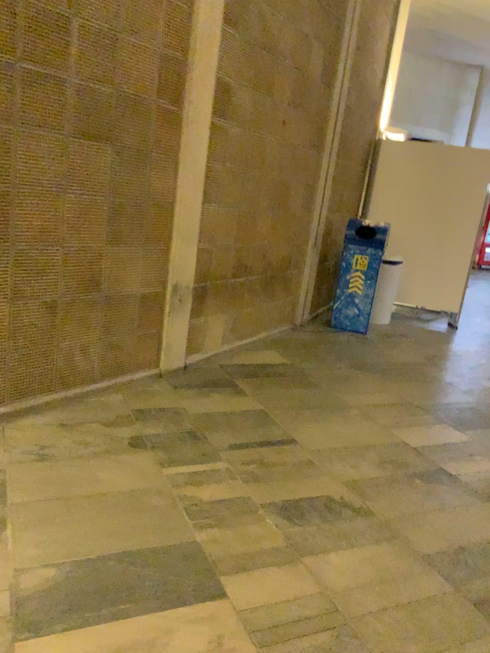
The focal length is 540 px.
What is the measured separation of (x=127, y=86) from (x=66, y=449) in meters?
1.76

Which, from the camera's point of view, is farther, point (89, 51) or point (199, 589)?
point (89, 51)

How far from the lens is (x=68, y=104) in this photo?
244cm

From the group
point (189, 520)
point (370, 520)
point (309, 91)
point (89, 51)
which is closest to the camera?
point (189, 520)

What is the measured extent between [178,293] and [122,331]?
17.7 inches

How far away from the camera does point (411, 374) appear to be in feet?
13.4

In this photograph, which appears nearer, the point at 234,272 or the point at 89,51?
the point at 89,51

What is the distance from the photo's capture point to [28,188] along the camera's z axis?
2.39 meters

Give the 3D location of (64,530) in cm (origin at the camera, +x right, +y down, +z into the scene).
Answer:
(-61, 71, 183)

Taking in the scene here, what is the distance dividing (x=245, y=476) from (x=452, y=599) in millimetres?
913

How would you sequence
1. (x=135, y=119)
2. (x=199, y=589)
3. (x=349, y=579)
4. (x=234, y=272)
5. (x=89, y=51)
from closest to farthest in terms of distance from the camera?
(x=199, y=589) < (x=349, y=579) < (x=89, y=51) < (x=135, y=119) < (x=234, y=272)

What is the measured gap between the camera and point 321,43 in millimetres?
4258

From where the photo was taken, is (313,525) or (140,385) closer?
(313,525)

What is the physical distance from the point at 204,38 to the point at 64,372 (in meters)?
1.95

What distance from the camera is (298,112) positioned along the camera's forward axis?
4164 mm

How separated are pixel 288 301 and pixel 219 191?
5.20 ft

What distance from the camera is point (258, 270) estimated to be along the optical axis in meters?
4.20

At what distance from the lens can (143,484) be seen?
2.17 metres

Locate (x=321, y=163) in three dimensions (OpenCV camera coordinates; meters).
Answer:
(0.68, -1.38, 4.76)

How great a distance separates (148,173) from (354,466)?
72.8 inches

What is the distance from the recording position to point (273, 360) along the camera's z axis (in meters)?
3.98

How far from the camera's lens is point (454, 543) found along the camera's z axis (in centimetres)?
206

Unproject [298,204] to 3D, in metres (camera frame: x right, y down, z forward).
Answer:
(0.46, -0.97, 4.55)
